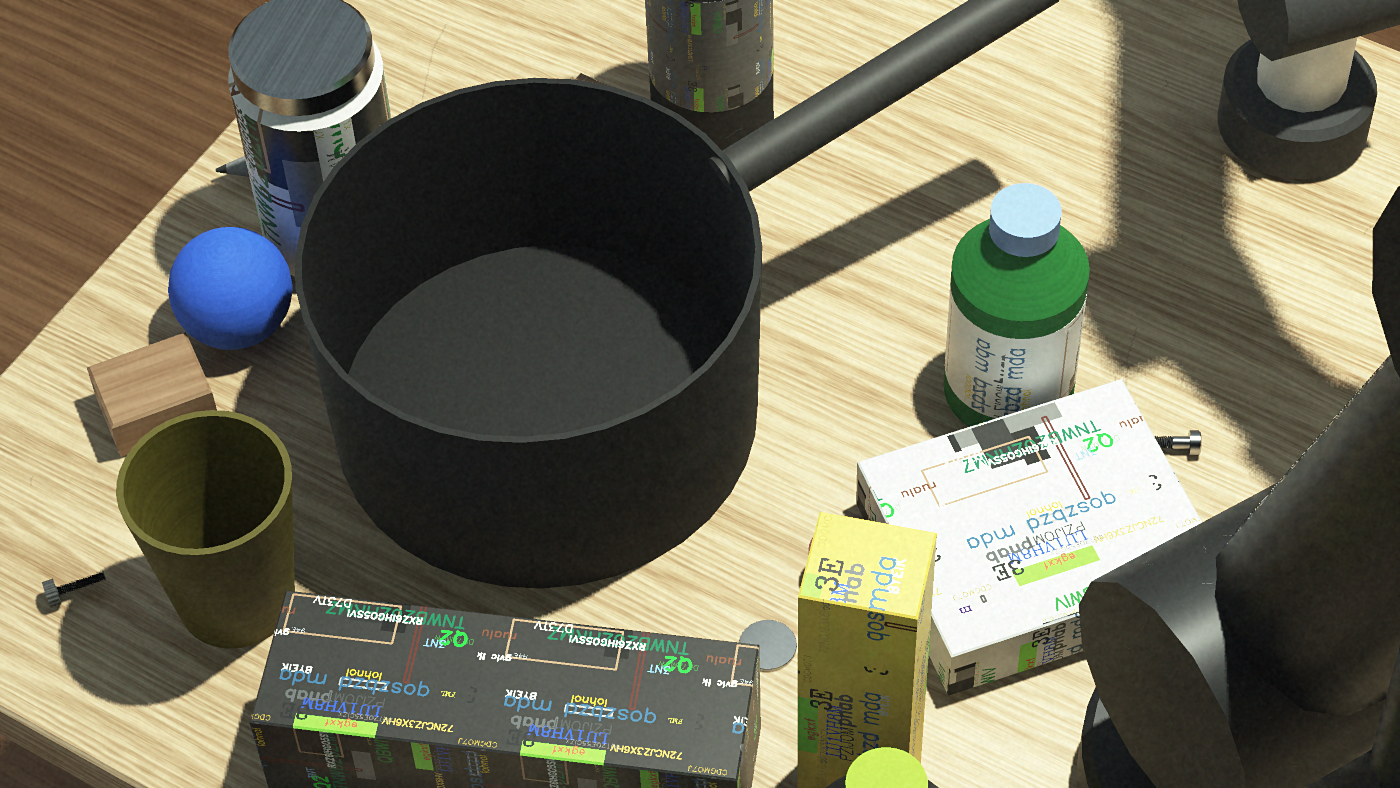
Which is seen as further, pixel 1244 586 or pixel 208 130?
pixel 208 130

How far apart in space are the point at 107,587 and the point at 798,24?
1.491ft

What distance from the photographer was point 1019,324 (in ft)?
4.211

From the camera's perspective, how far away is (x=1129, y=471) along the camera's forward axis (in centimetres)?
130.0

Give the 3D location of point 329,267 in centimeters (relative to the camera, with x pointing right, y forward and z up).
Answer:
(-16.4, 132.5, 5.6)

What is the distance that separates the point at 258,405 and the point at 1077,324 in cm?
37.6

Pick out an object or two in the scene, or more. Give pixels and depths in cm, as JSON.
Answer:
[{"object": "jar", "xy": [301, 103], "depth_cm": 131.0}, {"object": "box", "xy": [498, 702], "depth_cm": 119.8}]

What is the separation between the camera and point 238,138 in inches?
57.92

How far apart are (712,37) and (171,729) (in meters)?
0.399

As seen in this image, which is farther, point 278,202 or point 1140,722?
point 278,202

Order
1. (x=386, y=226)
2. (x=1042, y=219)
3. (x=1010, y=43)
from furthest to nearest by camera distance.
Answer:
(x=1010, y=43) > (x=386, y=226) > (x=1042, y=219)

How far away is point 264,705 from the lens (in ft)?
3.935

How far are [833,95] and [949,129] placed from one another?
165mm

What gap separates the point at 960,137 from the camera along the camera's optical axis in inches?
57.47

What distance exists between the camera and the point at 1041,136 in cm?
145.9

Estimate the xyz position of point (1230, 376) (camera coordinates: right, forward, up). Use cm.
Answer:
(24.3, 137.0, 0.8)

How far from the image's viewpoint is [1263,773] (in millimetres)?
1092

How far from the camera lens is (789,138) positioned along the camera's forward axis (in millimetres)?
1306
